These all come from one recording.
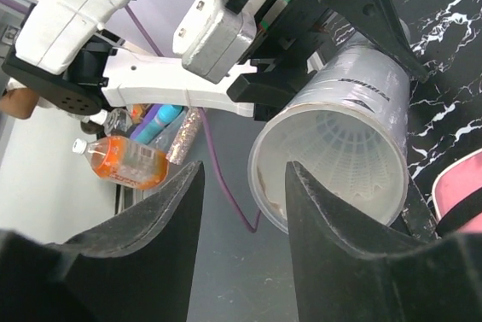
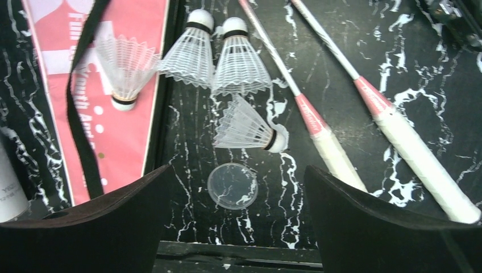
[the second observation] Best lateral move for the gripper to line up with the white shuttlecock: left.
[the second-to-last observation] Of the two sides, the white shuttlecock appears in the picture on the right.
